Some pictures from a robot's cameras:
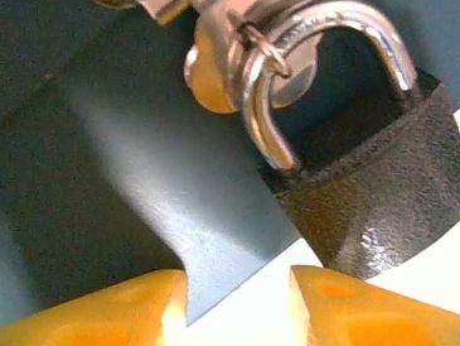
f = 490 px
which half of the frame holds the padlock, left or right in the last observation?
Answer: Right.
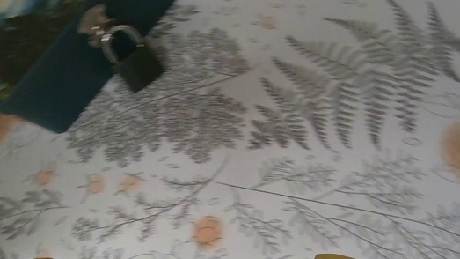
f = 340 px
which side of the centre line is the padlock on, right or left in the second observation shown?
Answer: Left.
